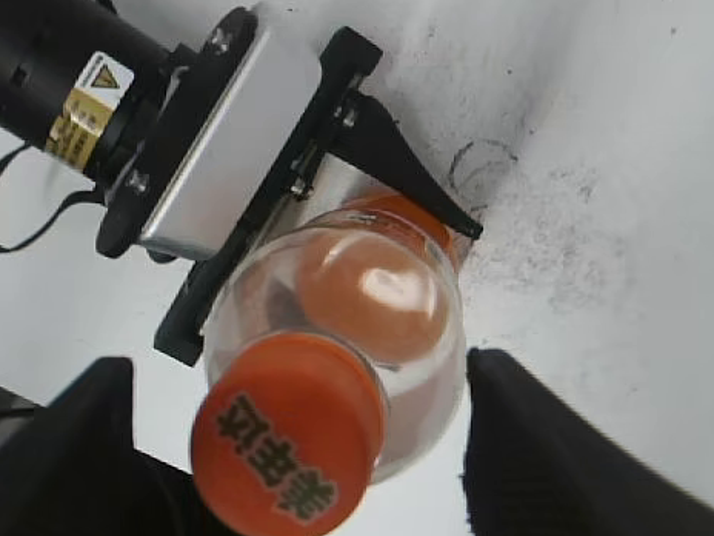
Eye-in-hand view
Operator: I'd like to know the width of the cap near (290, 427).
Robot: about 2.6 cm
Operator: Can you measure the cap near (290, 427) to the bottle near (337, 339)?
Robot: about 1.8 cm
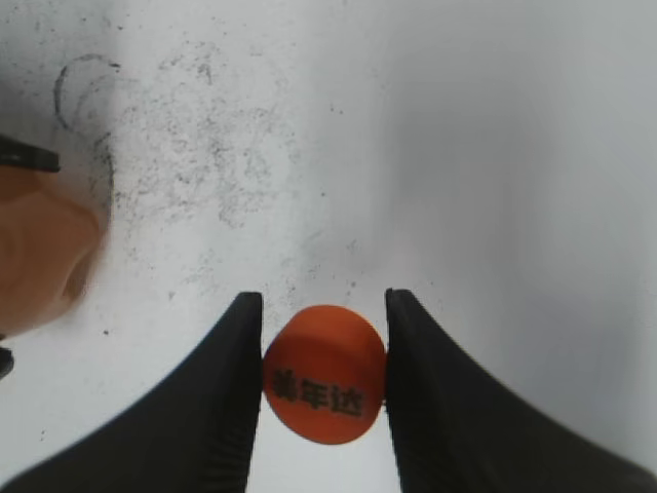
Operator: I'd like to know the width of the round orange plastic cap near (324, 362).
Robot: about 2.6 cm
Operator: Can you measure the bottle near (48, 233) to the round orange plastic cap near (324, 362)?
Robot: about 11.0 cm
